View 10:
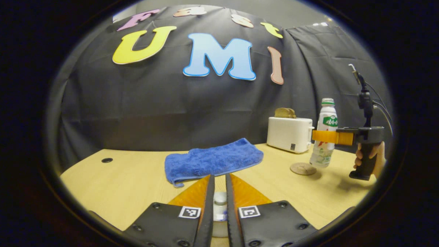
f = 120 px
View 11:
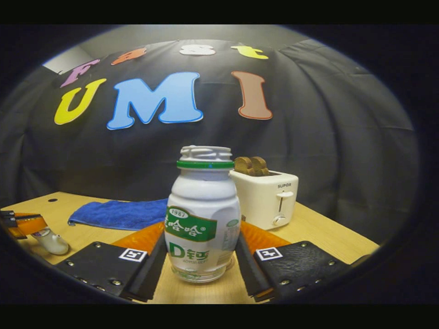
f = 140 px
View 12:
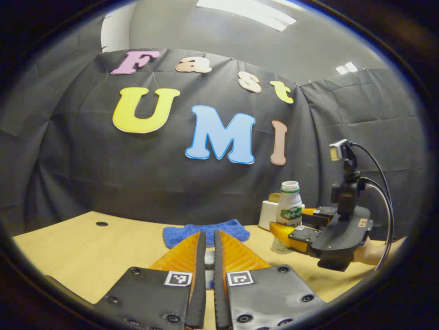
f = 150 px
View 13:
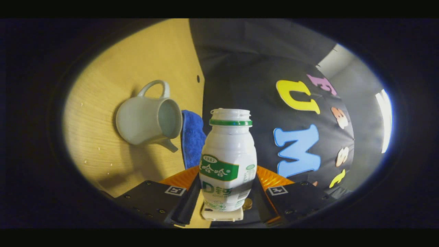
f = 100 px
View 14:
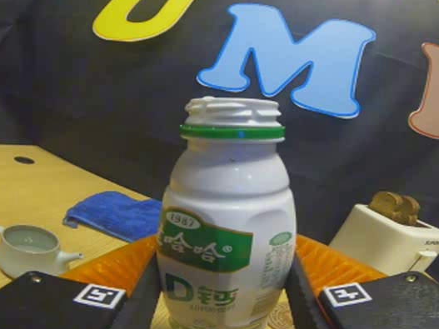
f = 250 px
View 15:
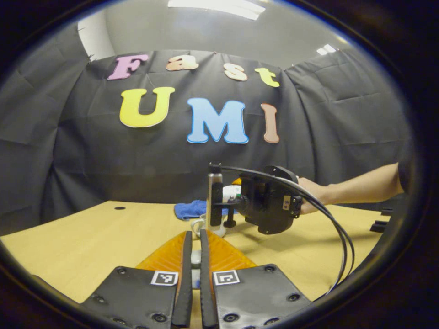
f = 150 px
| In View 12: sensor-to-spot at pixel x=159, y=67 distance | 70 cm |
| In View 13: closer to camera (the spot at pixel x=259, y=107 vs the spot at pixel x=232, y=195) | The spot at pixel x=232, y=195 |
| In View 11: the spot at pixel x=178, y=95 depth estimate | 43 cm |
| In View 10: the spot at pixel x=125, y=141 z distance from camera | 43 cm |
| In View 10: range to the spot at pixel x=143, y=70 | 40 cm |
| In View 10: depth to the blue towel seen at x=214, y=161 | 36 cm |
